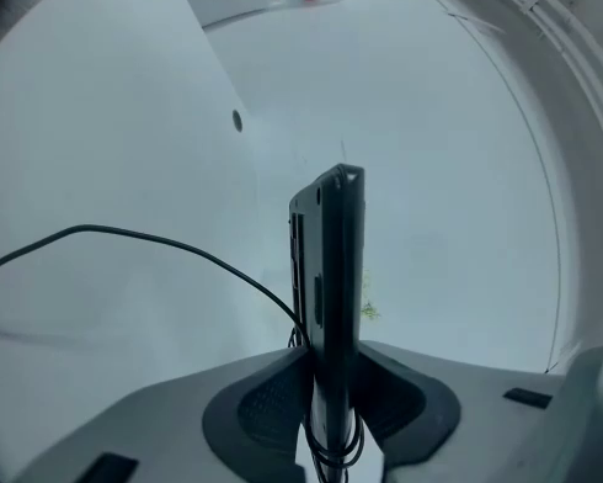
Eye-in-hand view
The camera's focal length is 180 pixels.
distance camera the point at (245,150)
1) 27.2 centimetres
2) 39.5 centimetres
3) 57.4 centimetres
3)

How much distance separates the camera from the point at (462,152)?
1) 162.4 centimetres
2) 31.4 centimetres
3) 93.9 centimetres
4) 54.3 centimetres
4)

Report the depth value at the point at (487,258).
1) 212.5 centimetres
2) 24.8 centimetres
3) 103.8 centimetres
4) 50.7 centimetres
4)

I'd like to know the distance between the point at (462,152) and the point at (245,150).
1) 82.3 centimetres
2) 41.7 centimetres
1)

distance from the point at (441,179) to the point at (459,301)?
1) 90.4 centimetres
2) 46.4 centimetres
2)

